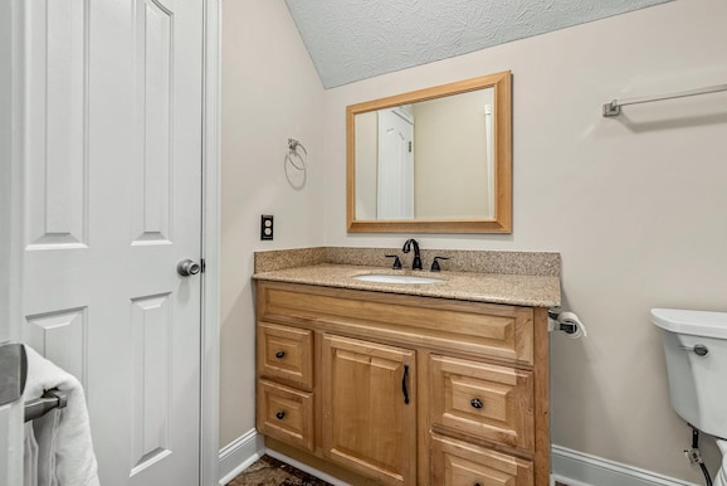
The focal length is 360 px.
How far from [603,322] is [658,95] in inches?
36.3

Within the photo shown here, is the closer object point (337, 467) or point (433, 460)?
point (433, 460)

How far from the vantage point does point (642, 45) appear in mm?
1390

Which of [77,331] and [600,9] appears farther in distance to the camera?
[600,9]

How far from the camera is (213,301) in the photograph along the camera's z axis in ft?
4.92

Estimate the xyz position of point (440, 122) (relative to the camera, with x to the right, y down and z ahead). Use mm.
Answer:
(394, -609, 1809)

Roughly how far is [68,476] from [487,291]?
3.62 ft

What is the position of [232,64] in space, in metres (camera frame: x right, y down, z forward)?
(-0.58, -0.78, 1.60)

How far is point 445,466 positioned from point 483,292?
0.60m

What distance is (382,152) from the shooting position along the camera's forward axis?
6.55 feet

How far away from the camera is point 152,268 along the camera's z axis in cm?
130

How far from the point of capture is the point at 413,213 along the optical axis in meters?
1.90

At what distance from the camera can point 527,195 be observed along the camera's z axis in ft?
5.29

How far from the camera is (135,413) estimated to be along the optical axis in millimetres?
1256

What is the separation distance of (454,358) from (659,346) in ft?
2.84

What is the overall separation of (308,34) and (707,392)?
7.56 feet

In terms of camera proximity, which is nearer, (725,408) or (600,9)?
(725,408)

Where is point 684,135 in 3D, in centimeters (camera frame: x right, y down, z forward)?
(122, -41, 132)

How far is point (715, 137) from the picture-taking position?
1.28m

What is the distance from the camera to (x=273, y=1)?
1.82 metres

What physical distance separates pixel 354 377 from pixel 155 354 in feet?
2.37
